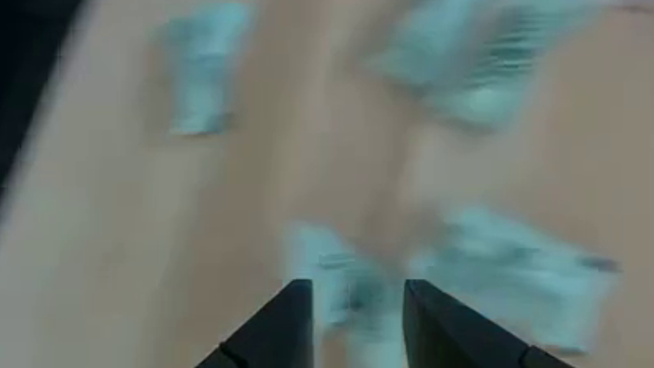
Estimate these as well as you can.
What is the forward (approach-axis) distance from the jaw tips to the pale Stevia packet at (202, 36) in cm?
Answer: 10.5 centimetres
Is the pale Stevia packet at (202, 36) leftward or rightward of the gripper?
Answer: left
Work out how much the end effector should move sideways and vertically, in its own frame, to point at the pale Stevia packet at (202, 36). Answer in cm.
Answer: 5.2 centimetres to the left and 4.9 centimetres up
